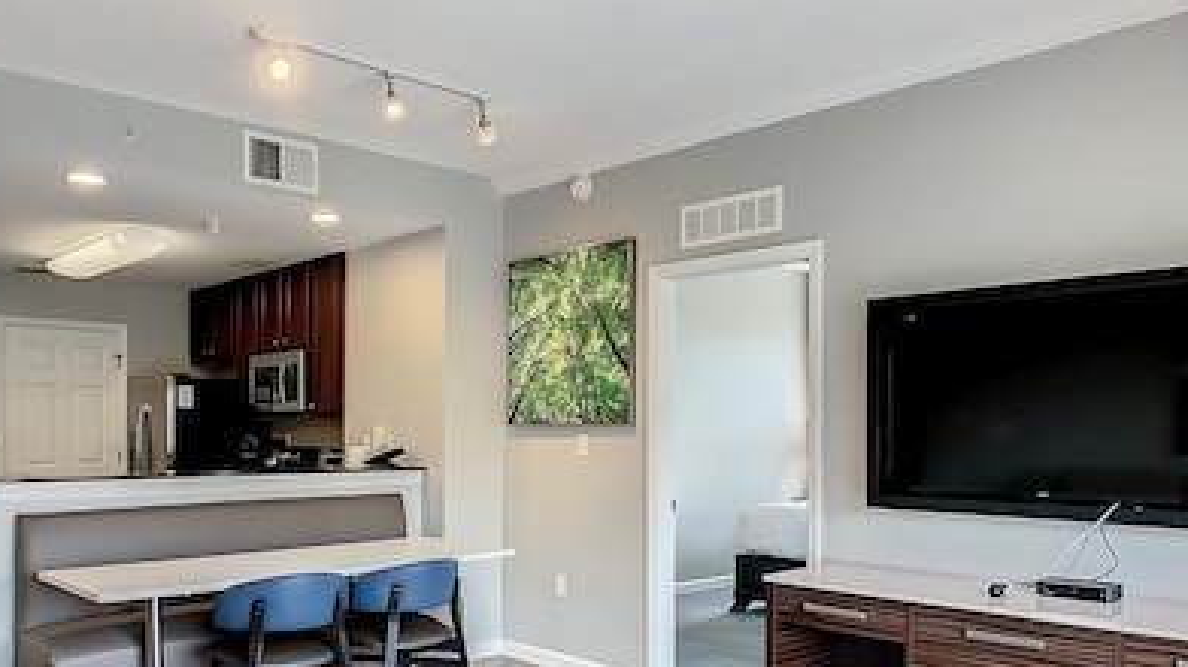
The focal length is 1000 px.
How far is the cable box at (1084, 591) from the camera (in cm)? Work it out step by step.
Opposite edges: (1035, 585), (1123, 594)
Actual size ≈ 28.0 cm
Size in pixels = √((1123 - 1035)² + (594 - 585)²) = 88 px
Depth = focal length × actual size / size in pixels = 1000 × 28.0 / 88 = 318.2 cm
